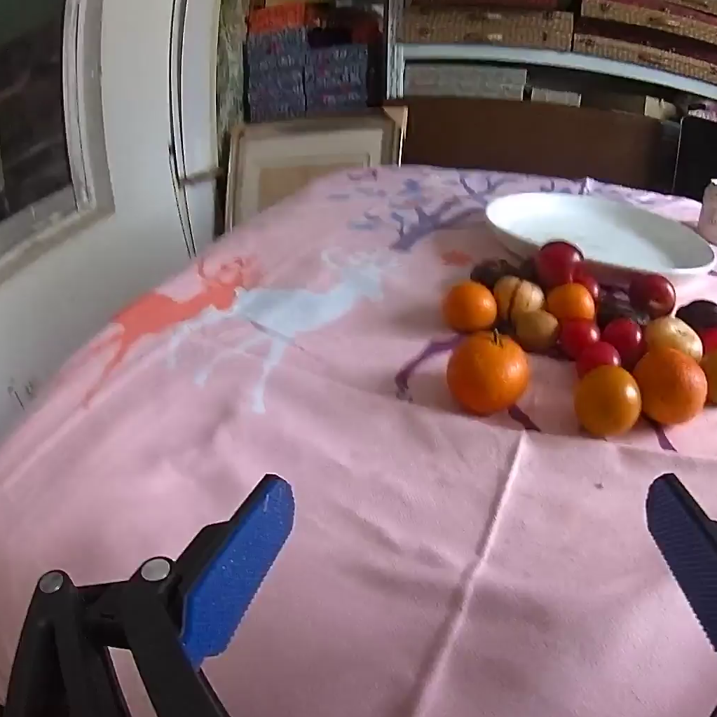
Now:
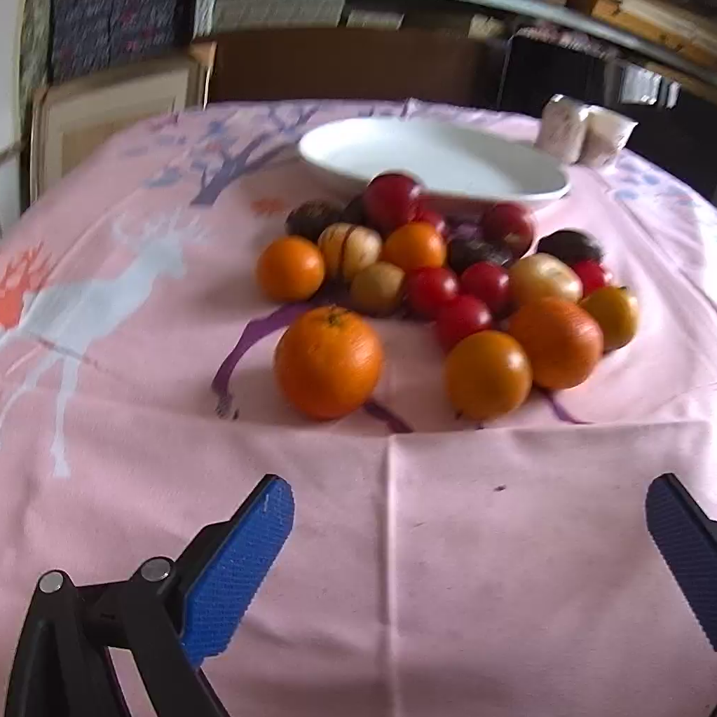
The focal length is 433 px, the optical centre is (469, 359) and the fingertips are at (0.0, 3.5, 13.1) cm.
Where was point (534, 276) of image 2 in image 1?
[664, 333]
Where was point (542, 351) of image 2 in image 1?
[652, 387]
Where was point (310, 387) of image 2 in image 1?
[470, 386]
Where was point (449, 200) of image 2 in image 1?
[605, 267]
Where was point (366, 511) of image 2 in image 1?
[491, 478]
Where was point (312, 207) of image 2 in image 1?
[493, 263]
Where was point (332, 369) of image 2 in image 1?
[490, 374]
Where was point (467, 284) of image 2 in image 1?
[608, 334]
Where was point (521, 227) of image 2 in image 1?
[662, 295]
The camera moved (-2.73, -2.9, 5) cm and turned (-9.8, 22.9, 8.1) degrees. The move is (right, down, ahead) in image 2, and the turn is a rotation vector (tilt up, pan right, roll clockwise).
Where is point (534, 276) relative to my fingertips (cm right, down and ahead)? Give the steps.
Match in image 1: (664, 333)
Lens distortion: too large to triangulate
Depth by eye ~ 23.7 cm
Right of the camera ~ 3.7 cm
Down from the camera ~ -4.7 cm
From the fingertips = (right, down, depth) - fingertips = (3.7, -4.7, 23.7) - (0.0, 3.5, 13.1) = (3.7, -8.2, 10.6) cm
If I closed now, would that point be between the fingertips? no
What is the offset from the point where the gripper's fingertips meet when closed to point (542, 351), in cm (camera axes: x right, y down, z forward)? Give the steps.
Match in image 1: (652, 387)
Lens distortion: too large to triangulate
Depth by eye ~ 19.2 cm
Right of the camera = (x - centre x) * depth / focal length = (542 - 469) * 19.2 / 433 = 3.2 cm
Down from the camera = (y - centre y) * depth / focal length = (351 - 359) * 19.2 / 433 = -0.4 cm
From the fingertips = (right, down, depth) - fingertips = (3.2, -0.4, 19.2) - (0.0, 3.5, 13.1) = (3.2, -3.9, 6.1) cm
If I closed now, would that point be between the fingertips? no
